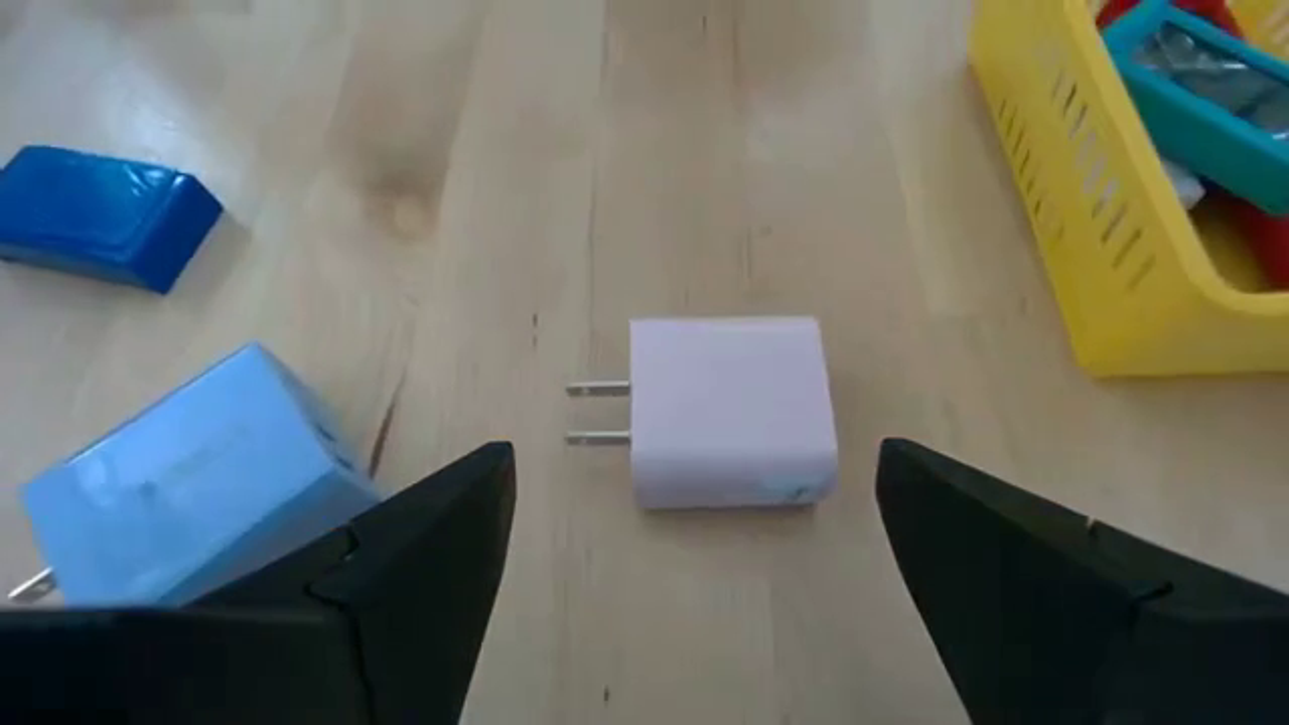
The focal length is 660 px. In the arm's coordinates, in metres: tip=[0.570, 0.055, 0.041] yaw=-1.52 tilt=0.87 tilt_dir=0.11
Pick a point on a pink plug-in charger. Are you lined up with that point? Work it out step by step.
Pink plug-in charger: pixel (730, 409)
Where the gripper would land if lowered straight down: (702, 537)
Error right in the picture ≈ 0.006 m
Error up in the picture ≈ 0.020 m
Picture right, in the arm's axes = (cos(yaw), sin(yaw)) = (cos(-1.52), sin(-1.52)) = (0.051, -0.999)
Picture up, in the arm's axes = (-sin(yaw), cos(yaw)) = (0.999, 0.051)
Move = error right × picture right + error up × picture up = 0.006 × (0.051, -0.999) + 0.020 × (0.999, 0.051) = (0.020, -0.005) m
New position = tip + move = (0.570, 0.055) + (0.020, -0.005) = (0.590, 0.050) m
Length of the move = √(0.020² + (-0.005)²) = 0.021 m
Lined up (within 0.02 m)? 0.021 ≥ 0.02, so no
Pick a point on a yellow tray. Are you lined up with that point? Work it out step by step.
Yellow tray: pixel (1098, 222)
Where the gripper would land if lowered straight down: (702, 537)
Error right in the picture ≈ 0.093 m
Error up in the picture ≈ 0.062 m
Picture right, in the arm's axes = (cos(yaw), sin(yaw)) = (cos(-1.52), sin(-1.52)) = (0.051, -0.999)
Picture up, in the arm's axes = (-sin(yaw), cos(yaw)) = (0.999, 0.051)
Move = error right × picture right + error up × picture up = 0.093 × (0.051, -0.999) + 0.062 × (0.999, 0.051) = (0.067, -0.090) m
New position = tip + move = (0.570, 0.055) + (0.067, -0.090) = (0.637, -0.035) m
Length of the move = √(0.067² + (-0.090)²) = 0.112 m
Lined up (within 0.02 m)? 0.112 ≥ 0.02, so no
